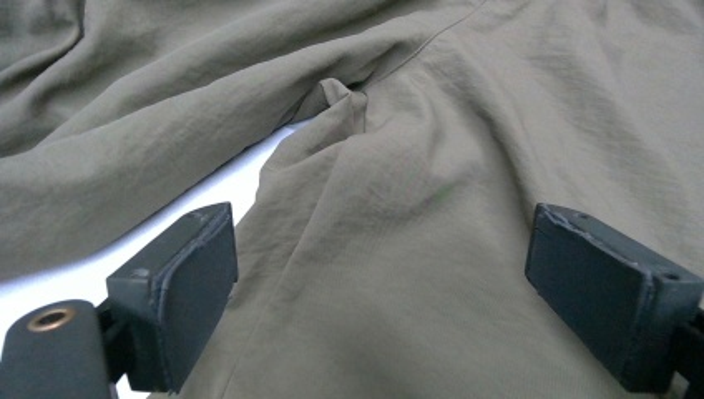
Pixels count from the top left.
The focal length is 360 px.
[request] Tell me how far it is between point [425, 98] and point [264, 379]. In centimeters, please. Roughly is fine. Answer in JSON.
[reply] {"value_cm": 16}
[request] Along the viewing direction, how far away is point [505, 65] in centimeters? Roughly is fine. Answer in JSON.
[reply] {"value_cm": 23}
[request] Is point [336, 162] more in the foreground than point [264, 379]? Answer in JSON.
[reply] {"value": false}
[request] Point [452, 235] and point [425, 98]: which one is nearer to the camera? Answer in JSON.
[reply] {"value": "point [452, 235]"}
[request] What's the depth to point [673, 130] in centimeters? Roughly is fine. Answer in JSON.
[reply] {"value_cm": 21}
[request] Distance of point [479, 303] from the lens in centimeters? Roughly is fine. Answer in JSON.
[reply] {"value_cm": 16}
